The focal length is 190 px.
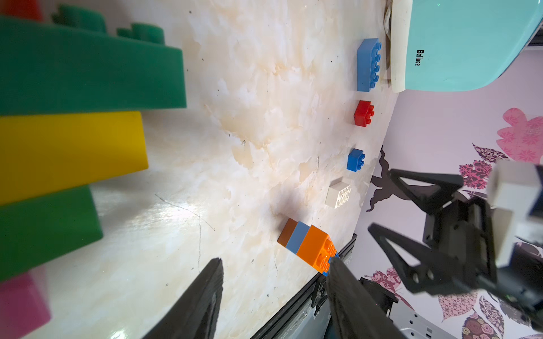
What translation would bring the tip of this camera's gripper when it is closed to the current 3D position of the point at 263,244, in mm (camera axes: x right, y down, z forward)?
(-11, 31, 107)

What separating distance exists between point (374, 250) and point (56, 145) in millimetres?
859

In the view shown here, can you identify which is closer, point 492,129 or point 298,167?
point 298,167

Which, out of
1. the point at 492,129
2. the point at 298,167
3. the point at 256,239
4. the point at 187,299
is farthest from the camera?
the point at 492,129

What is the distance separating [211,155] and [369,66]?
0.869ft

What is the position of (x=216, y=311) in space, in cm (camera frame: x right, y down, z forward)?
(-2.6, 6.4, 8.7)

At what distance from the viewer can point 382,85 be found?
43.1 centimetres

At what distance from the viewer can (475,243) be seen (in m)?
0.185

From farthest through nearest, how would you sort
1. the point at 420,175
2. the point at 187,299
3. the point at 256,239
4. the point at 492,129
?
1. the point at 492,129
2. the point at 420,175
3. the point at 256,239
4. the point at 187,299

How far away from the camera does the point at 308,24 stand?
0.163 meters

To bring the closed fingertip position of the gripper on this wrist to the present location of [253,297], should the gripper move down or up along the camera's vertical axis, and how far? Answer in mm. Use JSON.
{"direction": "down", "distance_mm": 95}

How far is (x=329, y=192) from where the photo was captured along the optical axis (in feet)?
1.070

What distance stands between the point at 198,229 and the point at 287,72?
13.2cm

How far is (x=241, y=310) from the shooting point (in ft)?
0.675

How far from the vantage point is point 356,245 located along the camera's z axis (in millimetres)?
753

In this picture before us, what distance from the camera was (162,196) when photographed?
0.103 metres

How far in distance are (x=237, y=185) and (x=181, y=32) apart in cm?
9.5

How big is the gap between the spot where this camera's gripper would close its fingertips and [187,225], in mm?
62

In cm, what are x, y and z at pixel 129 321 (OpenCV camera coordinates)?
(-8.2, 8.5, 10.8)

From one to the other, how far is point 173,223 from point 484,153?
0.847 metres

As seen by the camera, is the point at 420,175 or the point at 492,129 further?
the point at 492,129

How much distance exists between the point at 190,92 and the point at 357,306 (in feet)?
0.373

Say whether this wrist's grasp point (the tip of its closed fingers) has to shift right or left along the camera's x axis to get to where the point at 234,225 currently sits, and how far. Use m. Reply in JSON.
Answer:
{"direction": "left", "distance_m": 0.032}

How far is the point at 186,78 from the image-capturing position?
0.316ft

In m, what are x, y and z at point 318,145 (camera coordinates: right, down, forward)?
(0.058, -0.020, 0.244)

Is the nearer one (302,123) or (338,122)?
(302,123)

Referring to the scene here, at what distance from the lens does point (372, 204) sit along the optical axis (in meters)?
0.730
